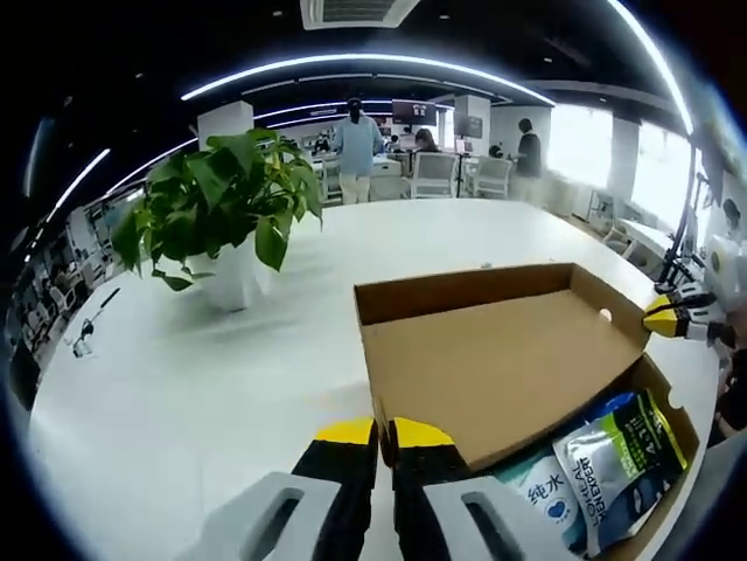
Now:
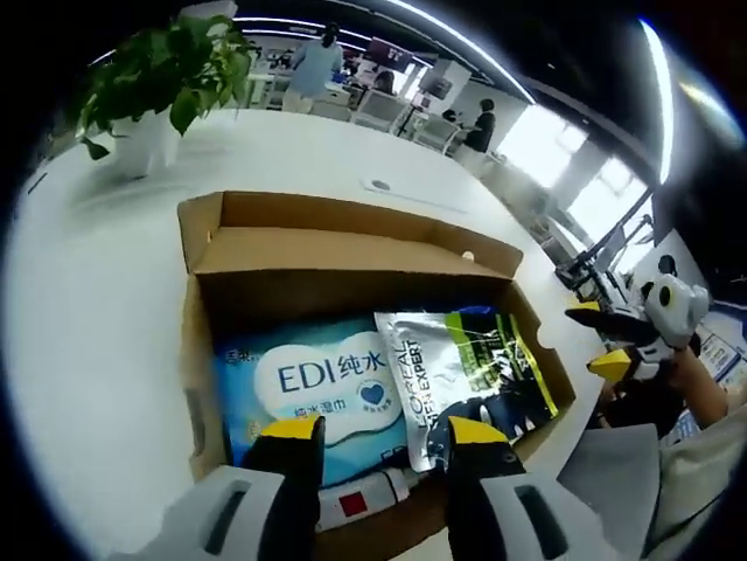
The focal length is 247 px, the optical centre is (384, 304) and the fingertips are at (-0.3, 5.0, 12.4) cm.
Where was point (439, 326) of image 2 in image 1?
[600, 434]
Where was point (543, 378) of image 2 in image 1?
[675, 437]
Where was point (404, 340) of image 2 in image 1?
[577, 459]
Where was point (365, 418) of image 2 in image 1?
[553, 530]
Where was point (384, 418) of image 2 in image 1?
[565, 525]
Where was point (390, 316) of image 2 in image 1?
[564, 439]
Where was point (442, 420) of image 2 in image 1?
[608, 514]
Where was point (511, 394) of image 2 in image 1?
[654, 467]
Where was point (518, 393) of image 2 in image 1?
[659, 463]
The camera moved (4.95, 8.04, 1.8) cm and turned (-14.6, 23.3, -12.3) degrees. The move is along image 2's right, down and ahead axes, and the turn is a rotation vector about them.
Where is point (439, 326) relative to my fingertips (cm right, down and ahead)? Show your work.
Match in image 1: (600, 434)
Lens distortion: too large to triangulate
Estimated depth ≈ 19.7 cm
Right of the camera = (x - centre x) * depth / focal length = (439 - 384) * 19.7 / 247 = 4.4 cm
Down from the camera = (y - centre y) * depth / focal length = (326 - 304) * 19.7 / 247 = 1.8 cm
Offset = (right, down, depth) - fingertips = (4.4, 1.8, 19.7) - (-0.3, 5.0, 12.4) = (4.7, -3.2, 7.3) cm
Would closing now pinch that exact spot? no
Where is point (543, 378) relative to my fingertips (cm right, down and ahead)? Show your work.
Match in image 1: (675, 437)
Lens distortion: too large to triangulate
Estimated depth ≈ 21.0 cm
Right of the camera ≈ 16.5 cm
Down from the camera ≈ 7.6 cm
Offset = (right, down, depth) - fingertips = (16.5, 7.6, 21.0) - (-0.3, 5.0, 12.4) = (16.8, 2.6, 8.6) cm
Would closing now pinch that exact spot? no
